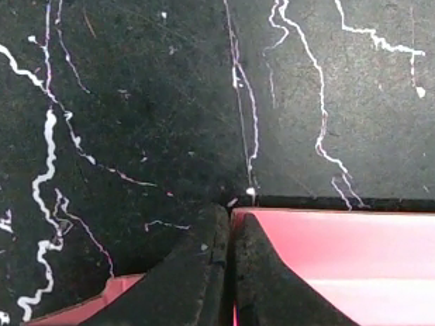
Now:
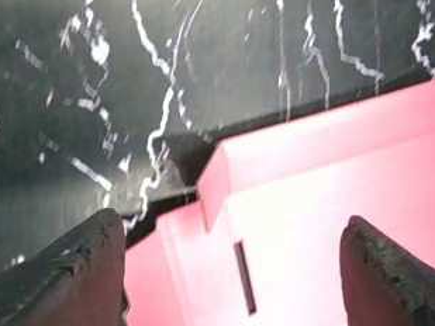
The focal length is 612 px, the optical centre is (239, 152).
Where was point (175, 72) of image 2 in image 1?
[52, 84]
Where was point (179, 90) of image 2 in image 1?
[65, 112]
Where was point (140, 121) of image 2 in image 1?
[14, 163]
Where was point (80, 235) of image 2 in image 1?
on the gripper
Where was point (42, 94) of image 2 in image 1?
out of view
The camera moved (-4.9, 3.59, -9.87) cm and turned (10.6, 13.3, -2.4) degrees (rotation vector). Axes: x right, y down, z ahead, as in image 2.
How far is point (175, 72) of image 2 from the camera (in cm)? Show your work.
Match in image 1: (52, 84)
Lens distortion: small
With the camera's turn undone = (52, 84) rotated by (-10.6, -13.3, 2.4) degrees = (-116, 185)
Shift in x = -116 - 175 = -291 px
Pixels from centre = -116 - 239 = -355 px
Depth = (focal length × move right - pixels from centre × move ahead) / shift = (612 × (-4.9) - (-355) × (-9.87)) / (-291) = (-2998.8 - 3503.85) / (-291) = -6502.65 / (-291) = 22.3 cm
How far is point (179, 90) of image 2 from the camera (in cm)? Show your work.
Match in image 1: (65, 112)
Lens distortion: small
With the camera's turn undone = (65, 112) rotated by (-10.6, -13.3, 2.4) degrees = (-104, 217)
Shift in x = -104 - 179 = -283 px
Pixels from centre = -104 - 239 = -343 px
Depth = (focal length × move right - pixels from centre × move ahead) / shift = (612 × (-4.9) - (-343) × (-9.87)) / (-283) = (-2998.8 - 3385.41) / (-283) = -6384.21 / (-283) = 22.6 cm
